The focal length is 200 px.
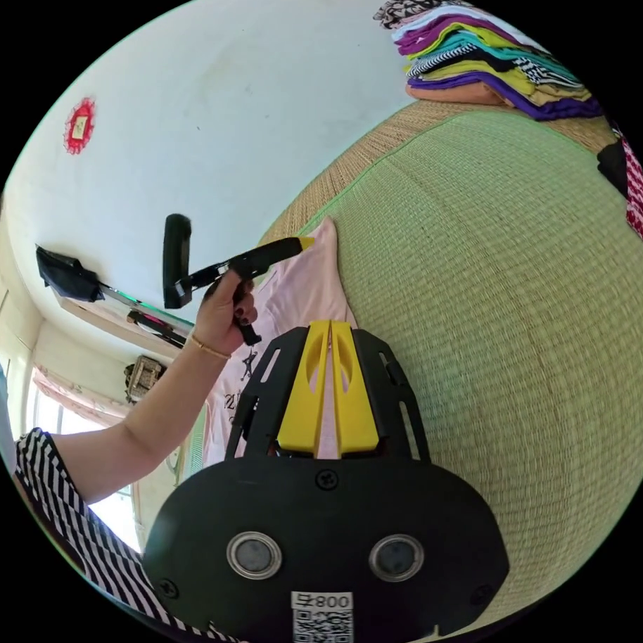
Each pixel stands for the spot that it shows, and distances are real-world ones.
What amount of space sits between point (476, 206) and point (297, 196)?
534 mm

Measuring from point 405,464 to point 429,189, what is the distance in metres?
0.23

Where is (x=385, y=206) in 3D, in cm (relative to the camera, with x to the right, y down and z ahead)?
(7.4, -13.5, 20.2)

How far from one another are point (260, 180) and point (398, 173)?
0.45 metres

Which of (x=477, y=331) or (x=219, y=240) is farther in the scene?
(x=219, y=240)

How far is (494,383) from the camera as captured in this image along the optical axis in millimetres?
75

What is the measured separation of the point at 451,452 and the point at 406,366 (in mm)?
62

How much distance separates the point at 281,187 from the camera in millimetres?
500

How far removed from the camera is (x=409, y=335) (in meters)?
0.13

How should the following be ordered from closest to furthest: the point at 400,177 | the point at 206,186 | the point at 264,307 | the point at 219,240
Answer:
the point at 400,177 → the point at 264,307 → the point at 206,186 → the point at 219,240

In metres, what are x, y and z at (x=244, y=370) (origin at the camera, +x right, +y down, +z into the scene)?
(-0.140, 0.087, 0.335)

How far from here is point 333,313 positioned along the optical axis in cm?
20.3

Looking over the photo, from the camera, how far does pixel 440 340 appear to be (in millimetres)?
112

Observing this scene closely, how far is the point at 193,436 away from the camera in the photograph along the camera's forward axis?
0.52 meters

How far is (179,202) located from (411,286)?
2.420 feet

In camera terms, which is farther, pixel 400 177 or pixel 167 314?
pixel 167 314

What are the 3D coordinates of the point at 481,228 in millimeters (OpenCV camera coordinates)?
(117, -69, 106)

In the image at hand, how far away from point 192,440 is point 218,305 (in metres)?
0.62

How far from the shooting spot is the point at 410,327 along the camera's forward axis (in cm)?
13.3

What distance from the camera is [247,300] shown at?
23.6 cm

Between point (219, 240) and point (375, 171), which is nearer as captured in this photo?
point (375, 171)

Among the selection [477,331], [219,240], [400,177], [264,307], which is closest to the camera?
[477,331]

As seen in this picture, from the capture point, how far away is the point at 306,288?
264mm
